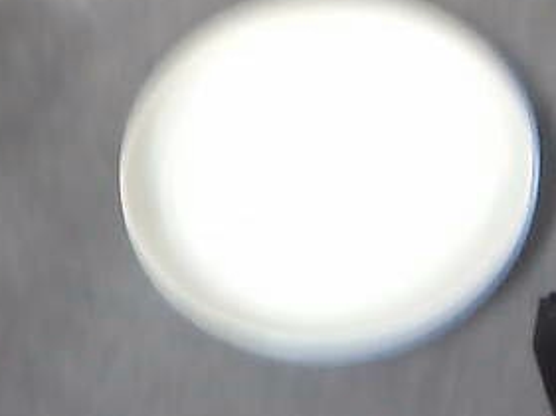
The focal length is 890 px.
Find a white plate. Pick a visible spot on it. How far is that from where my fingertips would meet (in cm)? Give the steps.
Where the fingertips would meet: pixel (215, 324), depth: about 12.3 cm
White plate: pixel (331, 151), depth: about 47.9 cm
Forward = object depth - fingertip depth = 47.9 - 12.3 = 35.6 cm
Right of the fingertips: about 6.5 cm
Down from the fingertips: about -0.7 cm
Total distance = sqrt(forward^2 + right^2 + down^2) = sqrt(35.6^2 + 6.5^2 + (-0.7)^2) = 36.2 cm
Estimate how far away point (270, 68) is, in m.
0.51
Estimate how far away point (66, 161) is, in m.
0.53
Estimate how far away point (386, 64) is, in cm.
49.4
